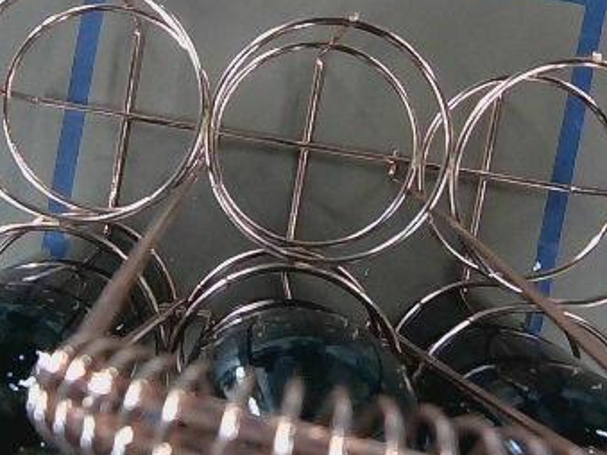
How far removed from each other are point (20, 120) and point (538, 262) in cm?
26.0

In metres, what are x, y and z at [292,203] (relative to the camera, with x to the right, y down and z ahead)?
(-0.005, -0.012, 0.398)

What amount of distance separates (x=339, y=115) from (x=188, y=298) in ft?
0.37

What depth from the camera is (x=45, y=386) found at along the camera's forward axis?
87 mm

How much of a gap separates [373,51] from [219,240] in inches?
4.62

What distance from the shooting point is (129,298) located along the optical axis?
1.168 ft

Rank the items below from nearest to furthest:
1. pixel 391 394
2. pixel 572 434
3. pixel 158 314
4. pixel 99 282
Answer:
pixel 391 394 → pixel 572 434 → pixel 99 282 → pixel 158 314

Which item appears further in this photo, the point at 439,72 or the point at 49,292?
the point at 439,72

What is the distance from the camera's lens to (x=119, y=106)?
1.290ft

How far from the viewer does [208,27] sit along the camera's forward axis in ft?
1.29

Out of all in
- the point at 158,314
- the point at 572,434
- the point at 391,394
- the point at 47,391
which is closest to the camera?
the point at 47,391

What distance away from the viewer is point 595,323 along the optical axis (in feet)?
1.36

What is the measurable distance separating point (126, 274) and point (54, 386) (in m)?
0.16

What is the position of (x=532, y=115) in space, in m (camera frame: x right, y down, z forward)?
(0.110, -0.054, 0.403)

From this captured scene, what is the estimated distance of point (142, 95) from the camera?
39.3 cm

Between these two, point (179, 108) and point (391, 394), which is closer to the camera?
point (391, 394)

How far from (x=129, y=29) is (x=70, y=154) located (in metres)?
0.07

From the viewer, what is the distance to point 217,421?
0.08m

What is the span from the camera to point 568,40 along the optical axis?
40.2cm

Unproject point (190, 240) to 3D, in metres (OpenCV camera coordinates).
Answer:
(-0.055, 0.006, 0.398)

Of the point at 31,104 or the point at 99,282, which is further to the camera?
the point at 31,104

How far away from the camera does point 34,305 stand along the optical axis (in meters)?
0.24

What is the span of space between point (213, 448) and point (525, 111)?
34.8 centimetres
